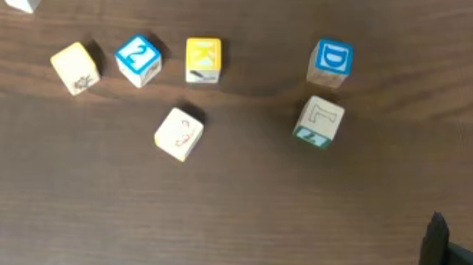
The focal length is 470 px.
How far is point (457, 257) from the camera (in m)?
0.085
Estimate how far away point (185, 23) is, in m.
0.452
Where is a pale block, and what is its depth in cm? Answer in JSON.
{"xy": [72, 62], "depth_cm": 40.5}
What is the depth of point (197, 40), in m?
0.411
